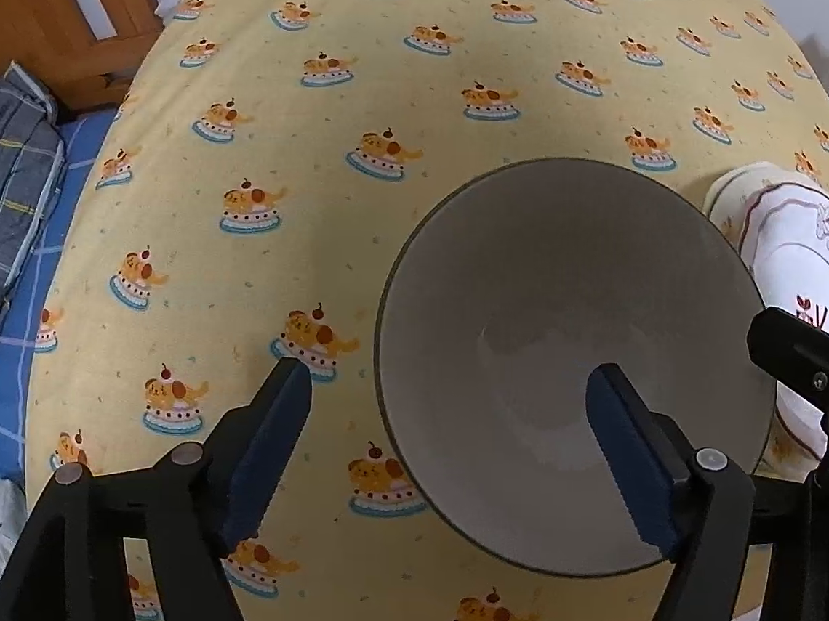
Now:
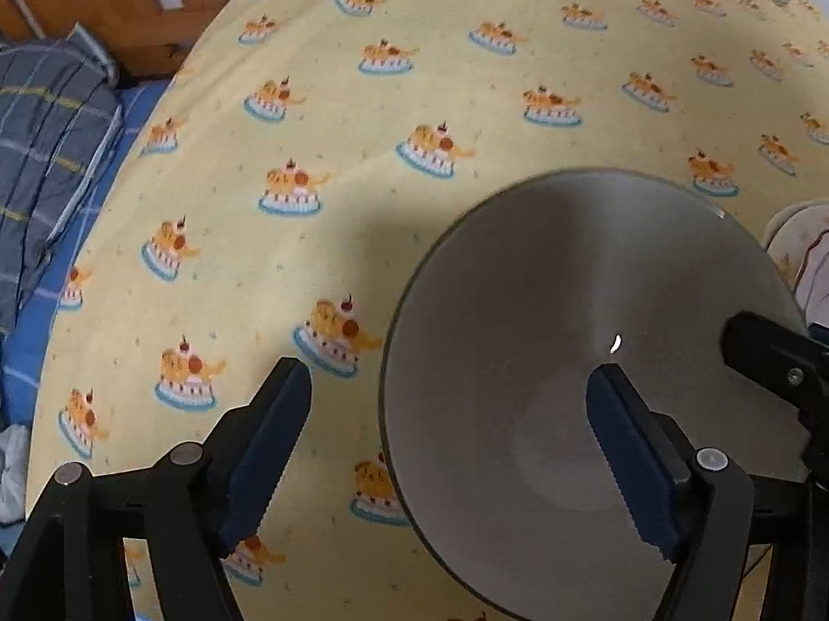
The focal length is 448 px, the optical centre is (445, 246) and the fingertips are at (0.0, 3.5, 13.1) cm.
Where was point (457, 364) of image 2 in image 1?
[434, 352]
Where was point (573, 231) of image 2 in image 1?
[532, 221]
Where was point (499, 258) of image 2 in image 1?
[460, 252]
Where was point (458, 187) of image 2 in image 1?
[409, 189]
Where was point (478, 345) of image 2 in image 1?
[451, 332]
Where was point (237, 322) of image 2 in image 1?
[214, 343]
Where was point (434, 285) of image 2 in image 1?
[409, 285]
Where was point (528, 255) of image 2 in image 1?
[485, 246]
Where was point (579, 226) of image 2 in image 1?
[538, 217]
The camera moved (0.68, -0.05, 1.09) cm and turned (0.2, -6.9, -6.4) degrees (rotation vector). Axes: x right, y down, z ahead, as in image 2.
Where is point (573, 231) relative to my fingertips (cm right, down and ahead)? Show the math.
In image 1: (532, 221)
Lens distortion: too large to triangulate
Depth ~ 13.3 cm
Right of the camera = (x - centre x) * depth / focal length = (573 - 445) * 13.3 / 448 = 3.8 cm
Down from the camera = (y - centre y) * depth / focal length = (231 - 246) * 13.3 / 448 = -0.4 cm
From the fingertips = (right, down, depth) - fingertips = (3.8, -0.4, 13.3) - (0.0, 3.5, 13.1) = (3.8, -3.9, 0.2) cm
Between the fingers? no
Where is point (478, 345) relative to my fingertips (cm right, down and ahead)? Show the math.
In image 1: (451, 332)
Lens distortion: too large to triangulate
Depth ~ 12.3 cm
Right of the camera = (x - centre x) * depth / focal length = (478 - 445) * 12.3 / 448 = 0.9 cm
Down from the camera = (y - centre y) * depth / focal length = (345 - 246) * 12.3 / 448 = 2.7 cm
From the fingertips = (right, down, depth) - fingertips = (0.9, 2.7, 12.3) - (0.0, 3.5, 13.1) = (0.9, -0.8, -0.8) cm
Between the fingers? yes
